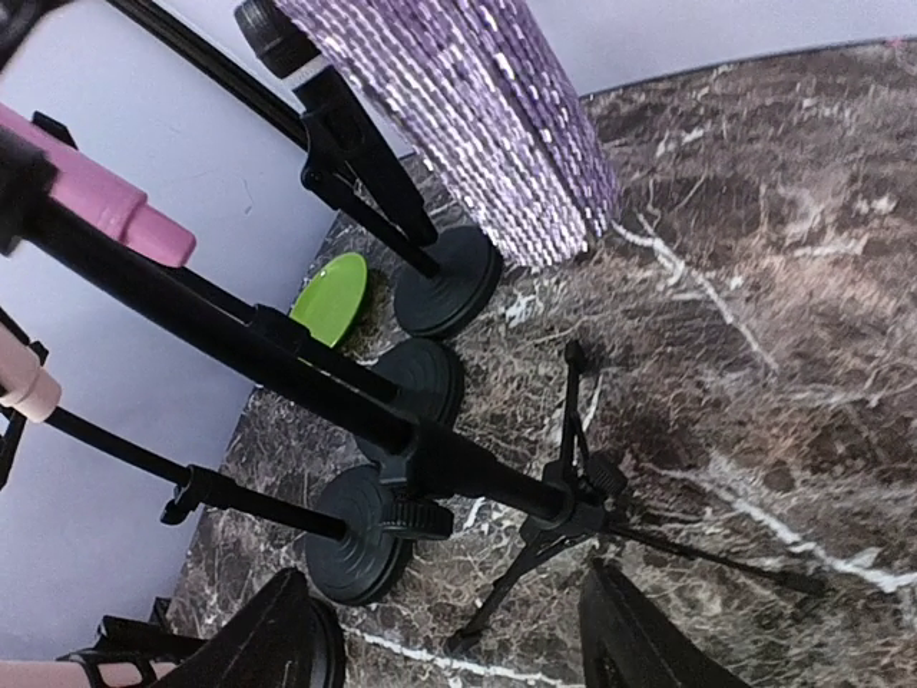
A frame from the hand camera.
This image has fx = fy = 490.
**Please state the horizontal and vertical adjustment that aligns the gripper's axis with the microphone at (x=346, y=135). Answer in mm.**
It's 69 millimeters left and 83 millimeters up.

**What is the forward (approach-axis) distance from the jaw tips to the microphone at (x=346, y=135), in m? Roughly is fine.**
About 0.28 meters along the axis.

